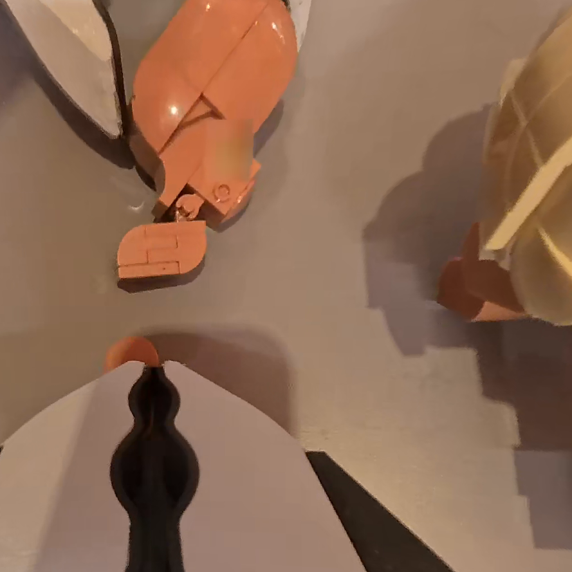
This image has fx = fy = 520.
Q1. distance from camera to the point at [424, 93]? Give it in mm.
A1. 175 mm

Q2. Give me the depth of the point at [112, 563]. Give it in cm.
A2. 6.3 cm

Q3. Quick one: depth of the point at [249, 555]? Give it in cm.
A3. 7.0 cm

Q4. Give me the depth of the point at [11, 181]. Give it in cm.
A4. 16.4 cm

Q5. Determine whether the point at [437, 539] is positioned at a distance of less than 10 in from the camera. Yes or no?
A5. Yes

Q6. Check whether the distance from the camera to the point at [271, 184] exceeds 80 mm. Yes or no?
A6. Yes

